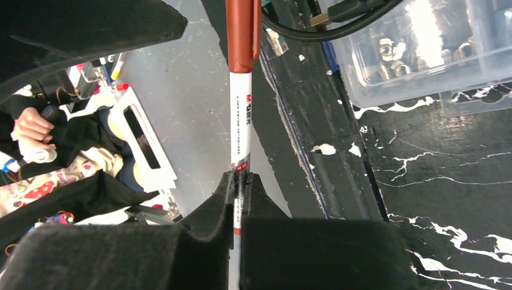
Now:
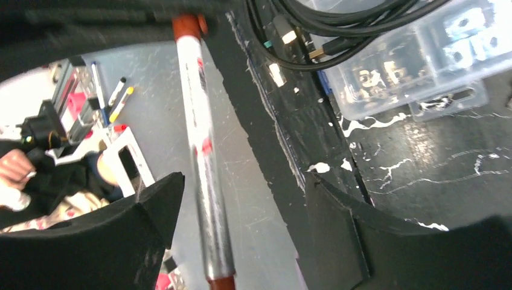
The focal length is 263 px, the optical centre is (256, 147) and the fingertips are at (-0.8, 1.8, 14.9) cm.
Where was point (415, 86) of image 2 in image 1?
[452, 67]
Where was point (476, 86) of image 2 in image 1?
out of view
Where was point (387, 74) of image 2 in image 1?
[415, 44]
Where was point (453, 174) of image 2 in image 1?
[484, 176]
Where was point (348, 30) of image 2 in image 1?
out of view
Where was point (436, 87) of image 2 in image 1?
[481, 74]
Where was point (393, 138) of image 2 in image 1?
[414, 125]
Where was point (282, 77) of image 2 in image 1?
[282, 43]
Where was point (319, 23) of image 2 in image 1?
out of view
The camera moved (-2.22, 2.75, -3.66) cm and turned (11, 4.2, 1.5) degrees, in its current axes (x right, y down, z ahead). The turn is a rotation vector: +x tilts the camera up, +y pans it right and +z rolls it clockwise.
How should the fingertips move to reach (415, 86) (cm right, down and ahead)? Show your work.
Same point in image 1: (452, 67)
Lens distortion: small
Without the rotation = (452, 67) rotated by (-11, -4.2, -1.5) degrees = (415, 118)
Parallax in y = 118 − 86 = 32 px
Pixels from centre = 118 − 147 = -29 px
Depth = (focal length × move down − pixels from centre × move ahead) ÷ parallax = (263 × 2.75 − (-29) × (-3.66)) ÷ 32 = (723.25 − 106.14) ÷ 32 = 617.11 ÷ 32 = 19.3 cm
Right of the camera = (x − centre x) × depth ÷ focal length = (415 − 256) × 19.3 ÷ 263 = 11.7 cm
Down from the camera = (y − centre y) × depth ÷ focal length = (86 − 147) × 19.3 ÷ 263 = -4.5 cm
From the fingertips = (right, down, depth) − fingertips = (11.7, -4.5, 19.3) − (-0.8, 1.8, 14.9) = (12.5, -6.3, 4.4) cm
Between the fingers? no
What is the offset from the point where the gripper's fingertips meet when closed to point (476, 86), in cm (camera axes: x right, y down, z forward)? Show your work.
Same point in image 1: out of view, so can't triangulate
Depth ≈ 16.3 cm
Right of the camera ≈ 13.8 cm
Down from the camera ≈ -3.8 cm
From the fingertips = (right, down, depth) − fingertips = (13.8, -3.8, 16.3) − (-0.8, 1.8, 14.9) = (14.6, -5.6, 1.4) cm
Between the fingers? no
